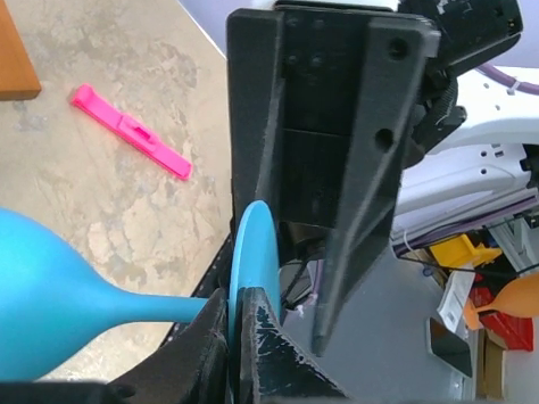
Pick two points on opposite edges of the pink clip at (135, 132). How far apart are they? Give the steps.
Physical span ≈ 15.9 cm
Opposite edges: (76, 92), (191, 170)
Span in the image = √((191 − 76)² + (170 − 92)²) = 139 px
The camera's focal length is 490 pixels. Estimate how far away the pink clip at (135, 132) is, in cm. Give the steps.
Distance = focal length × physical span ÷ span in the image = 490 × 15.9 ÷ 139 = 56.1 cm
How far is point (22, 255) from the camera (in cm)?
16.1
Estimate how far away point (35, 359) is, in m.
0.164
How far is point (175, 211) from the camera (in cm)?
58.2
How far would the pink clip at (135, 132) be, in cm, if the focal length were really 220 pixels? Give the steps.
Distance = focal length × physical span ÷ span in the image = 220 × 15.9 ÷ 139 = 25.2 cm
